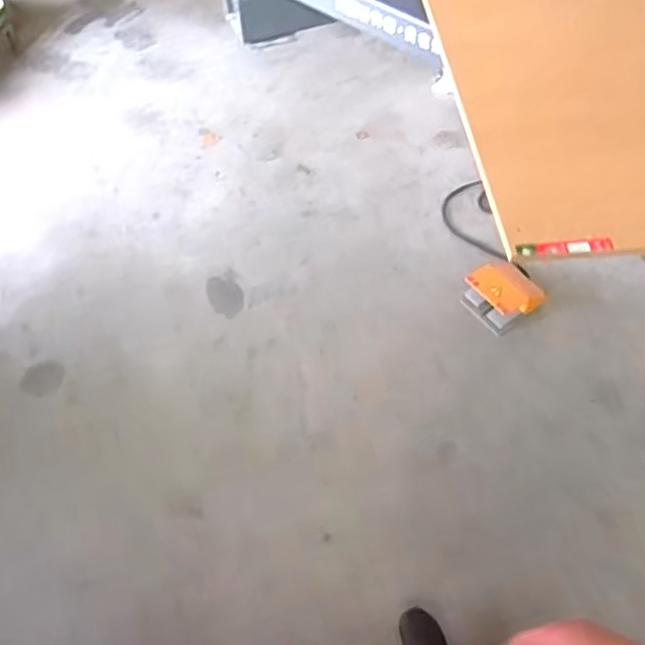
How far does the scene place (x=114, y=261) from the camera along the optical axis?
1966mm

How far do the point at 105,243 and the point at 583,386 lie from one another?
1.56 metres

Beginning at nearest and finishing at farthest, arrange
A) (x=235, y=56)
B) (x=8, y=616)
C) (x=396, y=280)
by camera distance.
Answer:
1. (x=8, y=616)
2. (x=396, y=280)
3. (x=235, y=56)

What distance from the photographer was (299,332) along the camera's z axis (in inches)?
70.63

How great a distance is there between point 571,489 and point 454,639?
1.620ft

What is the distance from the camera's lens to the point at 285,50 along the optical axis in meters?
2.58

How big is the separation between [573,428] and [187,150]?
1.64m

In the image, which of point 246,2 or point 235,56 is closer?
point 246,2

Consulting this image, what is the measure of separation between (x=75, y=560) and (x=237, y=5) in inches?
62.30

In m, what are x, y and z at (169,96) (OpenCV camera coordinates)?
(-0.603, -0.894, 2.346)

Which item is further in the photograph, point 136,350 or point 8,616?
point 136,350

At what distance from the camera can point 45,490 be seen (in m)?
1.58

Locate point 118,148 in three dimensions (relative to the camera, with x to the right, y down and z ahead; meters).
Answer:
(-0.787, -0.670, 2.290)

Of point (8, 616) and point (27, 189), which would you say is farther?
point (27, 189)

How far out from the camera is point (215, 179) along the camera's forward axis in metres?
2.16

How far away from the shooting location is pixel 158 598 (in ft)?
4.80

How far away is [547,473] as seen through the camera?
1.60 metres

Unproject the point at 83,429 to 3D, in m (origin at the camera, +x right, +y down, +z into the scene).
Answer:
(-0.662, 0.297, 1.641)

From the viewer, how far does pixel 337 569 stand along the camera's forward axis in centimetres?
150.5

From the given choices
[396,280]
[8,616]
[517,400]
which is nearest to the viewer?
[8,616]

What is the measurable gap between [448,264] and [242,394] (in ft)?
2.75

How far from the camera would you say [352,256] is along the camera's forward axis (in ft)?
6.37

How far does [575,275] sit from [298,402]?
3.525ft
